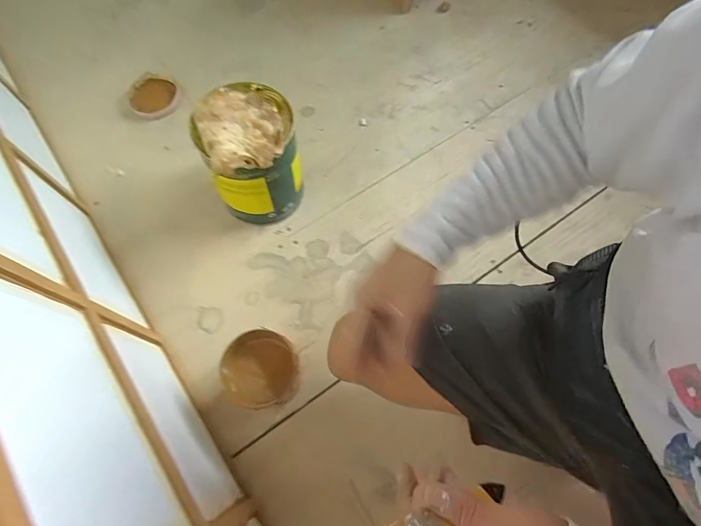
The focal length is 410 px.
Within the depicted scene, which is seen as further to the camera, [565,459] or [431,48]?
[431,48]

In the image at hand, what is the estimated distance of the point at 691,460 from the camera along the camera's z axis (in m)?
0.267

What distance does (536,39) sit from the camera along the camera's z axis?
1.012 metres

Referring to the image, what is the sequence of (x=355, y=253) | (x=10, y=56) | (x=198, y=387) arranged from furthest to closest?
(x=10, y=56) > (x=355, y=253) > (x=198, y=387)

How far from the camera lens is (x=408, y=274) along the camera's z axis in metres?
0.364

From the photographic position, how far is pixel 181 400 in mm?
636

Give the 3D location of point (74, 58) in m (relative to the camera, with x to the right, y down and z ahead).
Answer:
(-0.630, -0.468, 0.942)

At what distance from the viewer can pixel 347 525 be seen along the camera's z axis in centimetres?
63.0

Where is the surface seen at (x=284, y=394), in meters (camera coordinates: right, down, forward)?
(-0.092, 0.185, 0.577)

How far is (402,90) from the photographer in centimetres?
94.0

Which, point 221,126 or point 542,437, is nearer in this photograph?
point 542,437

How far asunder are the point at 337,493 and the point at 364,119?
0.728 meters

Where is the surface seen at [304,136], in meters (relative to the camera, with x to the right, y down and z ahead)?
(-0.100, -0.274, 0.891)

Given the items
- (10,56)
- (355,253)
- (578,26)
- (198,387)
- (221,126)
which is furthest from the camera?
(578,26)

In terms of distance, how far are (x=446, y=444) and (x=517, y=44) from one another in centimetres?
91.3

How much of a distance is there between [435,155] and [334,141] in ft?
0.712

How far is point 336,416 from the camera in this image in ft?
2.231

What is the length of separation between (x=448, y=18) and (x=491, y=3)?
11.4 centimetres

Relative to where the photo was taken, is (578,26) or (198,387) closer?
(198,387)

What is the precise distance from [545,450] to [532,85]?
0.802 m

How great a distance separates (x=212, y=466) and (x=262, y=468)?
8.4 cm

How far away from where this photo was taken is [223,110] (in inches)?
25.67

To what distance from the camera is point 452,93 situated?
93.4 cm
